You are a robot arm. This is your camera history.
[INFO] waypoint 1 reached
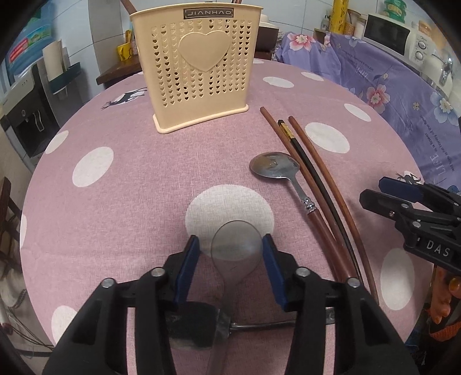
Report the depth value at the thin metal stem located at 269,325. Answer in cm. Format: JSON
{"answer_cm": 9.1}
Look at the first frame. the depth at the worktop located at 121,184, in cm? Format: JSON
{"answer_cm": 15.5}
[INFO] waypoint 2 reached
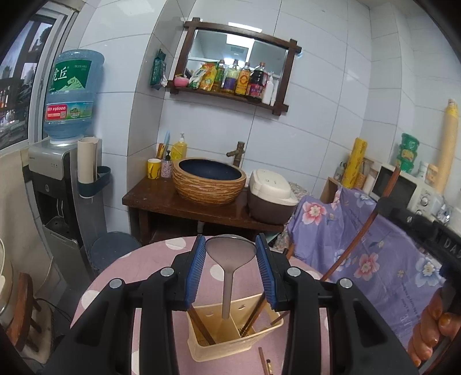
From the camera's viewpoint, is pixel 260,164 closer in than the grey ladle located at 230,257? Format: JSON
{"answer": false}
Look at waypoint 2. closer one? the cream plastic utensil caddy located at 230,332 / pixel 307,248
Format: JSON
{"answer": "cream plastic utensil caddy located at 230,332"}
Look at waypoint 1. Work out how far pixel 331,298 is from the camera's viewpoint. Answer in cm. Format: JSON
{"answer_cm": 6.2}
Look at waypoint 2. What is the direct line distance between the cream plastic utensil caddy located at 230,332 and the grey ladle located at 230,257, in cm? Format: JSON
{"answer_cm": 22.1}
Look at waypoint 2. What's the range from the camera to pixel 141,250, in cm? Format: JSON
{"answer_cm": 47.1}
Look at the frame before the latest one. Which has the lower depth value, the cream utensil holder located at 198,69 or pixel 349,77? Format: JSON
{"answer": "cream utensil holder located at 198,69"}
